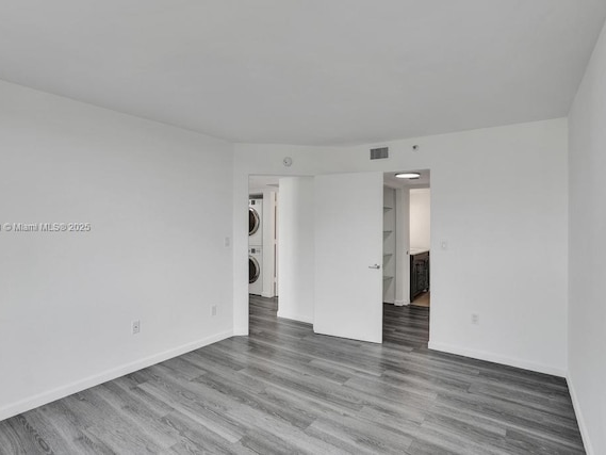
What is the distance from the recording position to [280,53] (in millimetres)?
2053

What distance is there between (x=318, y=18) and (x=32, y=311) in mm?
2803

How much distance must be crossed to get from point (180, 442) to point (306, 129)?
291cm

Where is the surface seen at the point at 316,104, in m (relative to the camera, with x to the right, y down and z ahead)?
(0.11, -1.02, 2.93)

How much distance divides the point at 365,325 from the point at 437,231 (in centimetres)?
137

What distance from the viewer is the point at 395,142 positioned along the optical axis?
164 inches

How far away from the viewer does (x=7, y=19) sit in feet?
5.58

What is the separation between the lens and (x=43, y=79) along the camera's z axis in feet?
7.84

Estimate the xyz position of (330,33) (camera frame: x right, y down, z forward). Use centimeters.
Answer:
(14, -102, 184)

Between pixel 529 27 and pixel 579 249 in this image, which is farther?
pixel 579 249

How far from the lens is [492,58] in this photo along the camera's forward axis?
2138mm

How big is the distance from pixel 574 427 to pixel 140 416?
3.02 metres

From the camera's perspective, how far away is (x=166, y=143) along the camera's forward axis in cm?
351

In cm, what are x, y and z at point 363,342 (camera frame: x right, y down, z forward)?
(72, 136, 416)

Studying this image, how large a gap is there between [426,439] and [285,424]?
93 cm

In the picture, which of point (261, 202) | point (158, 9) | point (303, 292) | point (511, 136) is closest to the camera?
point (158, 9)

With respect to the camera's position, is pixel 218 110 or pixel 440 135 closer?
pixel 218 110

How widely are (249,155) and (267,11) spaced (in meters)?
2.69

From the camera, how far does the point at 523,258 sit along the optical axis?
11.4ft

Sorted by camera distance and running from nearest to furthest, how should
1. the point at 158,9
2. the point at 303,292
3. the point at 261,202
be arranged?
1. the point at 158,9
2. the point at 303,292
3. the point at 261,202

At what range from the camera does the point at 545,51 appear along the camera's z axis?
206cm

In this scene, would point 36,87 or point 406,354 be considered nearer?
point 36,87

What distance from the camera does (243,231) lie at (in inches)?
169
